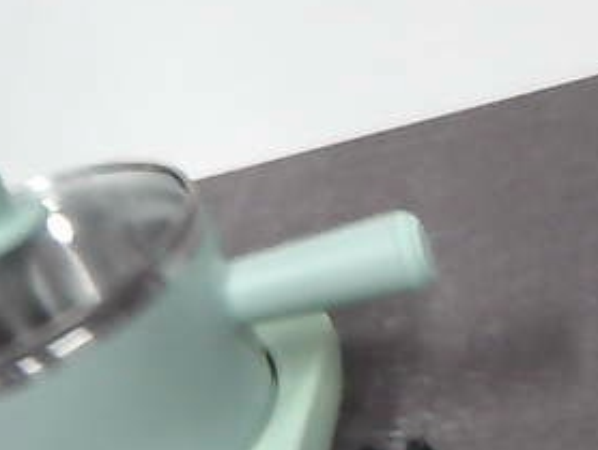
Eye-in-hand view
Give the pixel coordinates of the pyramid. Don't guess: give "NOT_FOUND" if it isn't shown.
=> NOT_FOUND
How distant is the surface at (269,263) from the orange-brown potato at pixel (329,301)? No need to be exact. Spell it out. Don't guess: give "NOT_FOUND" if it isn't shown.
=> NOT_FOUND
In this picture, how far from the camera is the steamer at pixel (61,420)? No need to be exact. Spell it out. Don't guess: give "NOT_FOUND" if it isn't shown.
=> Thirty-four centimetres
